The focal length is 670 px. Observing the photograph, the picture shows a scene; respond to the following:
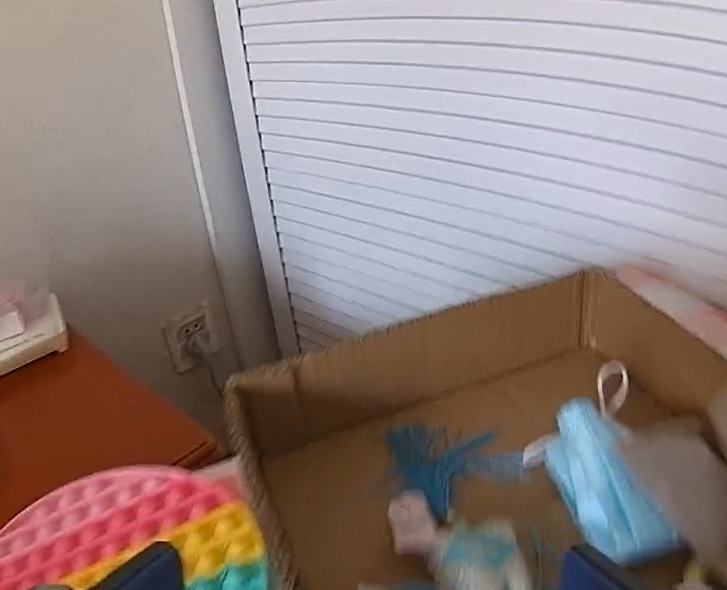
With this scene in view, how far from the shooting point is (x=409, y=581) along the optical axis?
0.31m

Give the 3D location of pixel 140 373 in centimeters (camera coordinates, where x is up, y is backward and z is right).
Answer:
(-11.2, -96.4, -33.5)

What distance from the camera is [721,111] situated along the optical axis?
1.503 feet

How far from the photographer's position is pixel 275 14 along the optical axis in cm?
77.9

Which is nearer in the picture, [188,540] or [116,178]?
[188,540]

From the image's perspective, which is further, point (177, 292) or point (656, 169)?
point (177, 292)

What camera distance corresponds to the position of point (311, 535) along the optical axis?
33.9 centimetres

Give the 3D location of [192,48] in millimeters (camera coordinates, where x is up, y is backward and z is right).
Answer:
(344, -858, -231)

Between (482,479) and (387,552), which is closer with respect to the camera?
(387,552)

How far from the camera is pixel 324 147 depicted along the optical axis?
2.708 feet

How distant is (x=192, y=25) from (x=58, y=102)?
211 millimetres

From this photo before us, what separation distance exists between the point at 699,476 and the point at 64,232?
78.2 cm

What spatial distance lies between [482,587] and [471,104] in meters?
0.49

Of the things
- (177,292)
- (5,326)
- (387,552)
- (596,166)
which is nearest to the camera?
(387,552)

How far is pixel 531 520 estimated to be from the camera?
0.33 metres

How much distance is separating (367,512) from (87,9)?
0.72 meters

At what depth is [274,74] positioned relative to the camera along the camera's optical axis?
2.720 feet

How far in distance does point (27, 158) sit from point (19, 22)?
17.4 cm

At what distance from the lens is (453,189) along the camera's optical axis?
0.70 metres

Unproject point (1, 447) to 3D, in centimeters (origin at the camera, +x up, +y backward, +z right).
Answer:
(-13.0, -54.3, -33.6)

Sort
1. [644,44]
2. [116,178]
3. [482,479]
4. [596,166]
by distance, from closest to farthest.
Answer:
1. [482,479]
2. [644,44]
3. [596,166]
4. [116,178]

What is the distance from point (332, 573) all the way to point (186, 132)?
73.8 centimetres

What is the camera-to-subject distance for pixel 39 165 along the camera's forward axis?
76.4 cm
